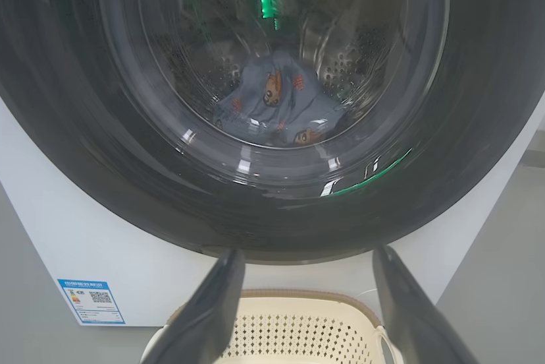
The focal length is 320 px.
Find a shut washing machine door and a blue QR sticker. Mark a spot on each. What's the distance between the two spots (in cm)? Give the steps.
Shut washing machine door: at (62, 134), depth ≈ 27.4 cm
Blue QR sticker: at (91, 302), depth ≈ 44.9 cm
Difference across the image ≈ 22.9 cm
Depth difference = 44.9 - 27.4 = 17.5 cm
Straight-line distance = √(difference across the image² + depth difference²) = √(22.9² + 17.5²) = 28.8 cm
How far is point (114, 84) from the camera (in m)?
0.28
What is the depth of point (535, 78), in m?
0.27
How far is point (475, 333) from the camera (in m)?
0.59
